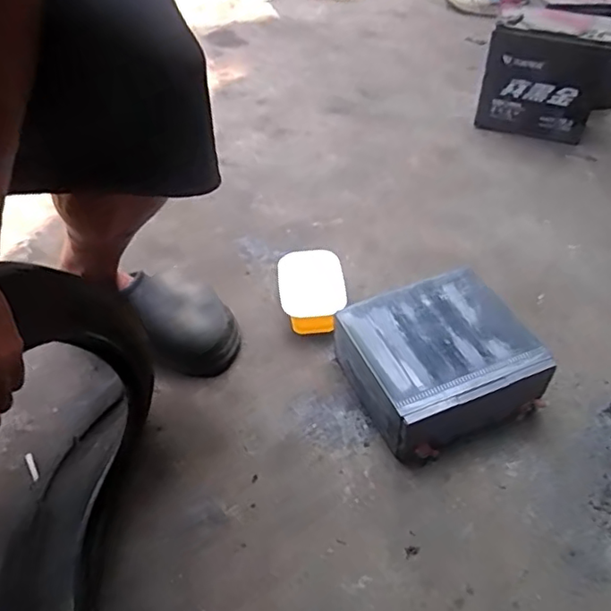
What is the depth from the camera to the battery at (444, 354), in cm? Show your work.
Edges: (359, 404), (525, 326)
Real span across the line of sight ≈ 20.9 cm
Span in pixels = √((525 - 359)² + (404 - 326)²) = 183 px
Focal length ≈ 580 px
Distance = focal length × real span / span in pixels = 580 × 20.9 / 183 = 66.2 cm
